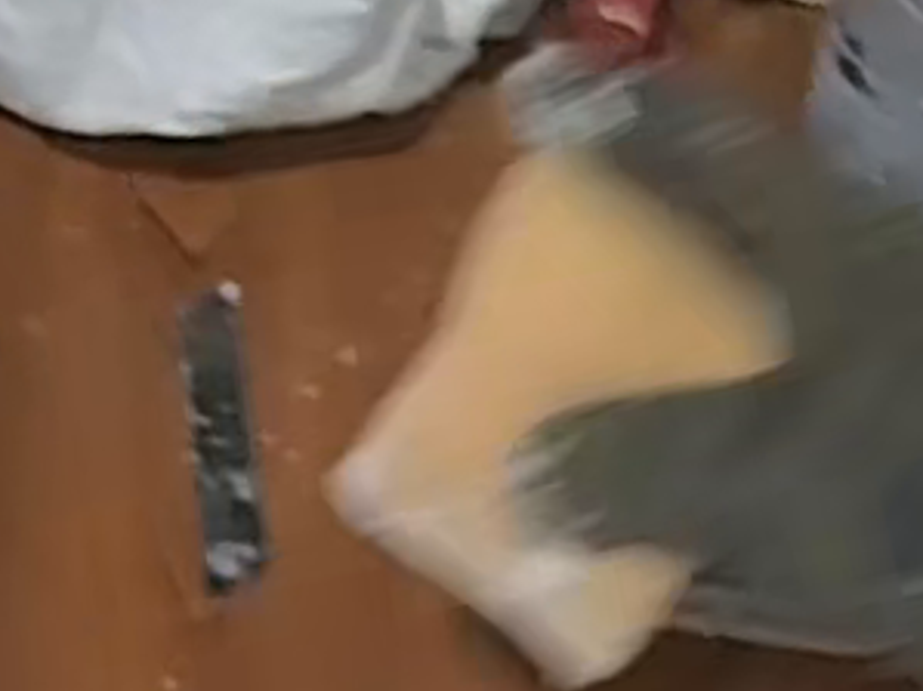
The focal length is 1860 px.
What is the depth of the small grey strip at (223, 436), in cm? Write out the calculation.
Edges: (208, 289), (239, 586)
Actual span ≈ 8.1 cm
Span in pixels = √((239 − 208)² + (586 − 289)²) = 299 px
Depth = focal length × actual span / span in pixels = 1860 × 8.1 / 299 = 50.4 cm
